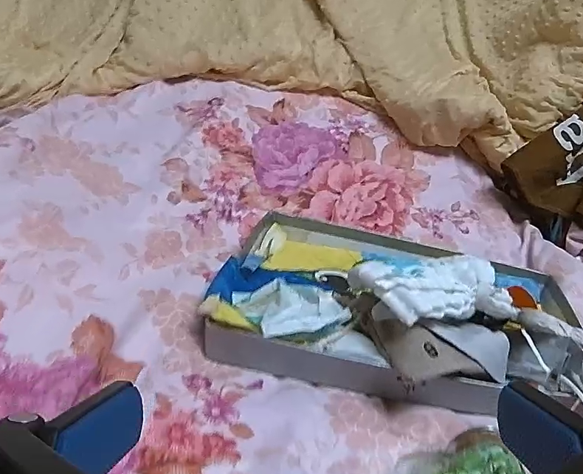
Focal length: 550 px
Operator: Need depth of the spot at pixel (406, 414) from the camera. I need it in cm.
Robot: It's 41.4 centimetres away.
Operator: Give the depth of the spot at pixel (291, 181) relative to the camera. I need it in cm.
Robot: 71.3 centimetres, roughly.
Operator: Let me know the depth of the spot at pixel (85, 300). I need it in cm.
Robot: Somewhere near 39.2 centimetres.
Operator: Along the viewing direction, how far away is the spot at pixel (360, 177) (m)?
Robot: That's 0.742 metres.
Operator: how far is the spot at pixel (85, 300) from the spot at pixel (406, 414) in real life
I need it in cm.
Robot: 26.3 centimetres
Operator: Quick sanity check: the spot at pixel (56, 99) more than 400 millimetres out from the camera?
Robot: yes
